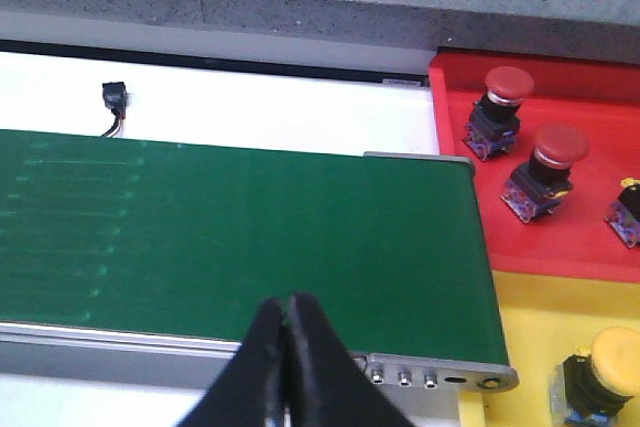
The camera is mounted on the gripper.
If this photo were mirrored horizontally, on which side of the gripper would the dark red mushroom-head push button at (494, 125) appear, right or left?

left

Placing a thin print of this photo face up on a lightbox and looking down, which side would the yellow tray at (553, 313) appear on: right or left?

right

If the dark red mushroom-head push button at (494, 125) were pushed directly away from the centre of the photo, which way would it move in the image, right or left?

right

If the red button cap at (509, 82) were slid left in the camera's view with the gripper held still, would the two get closer?

yes

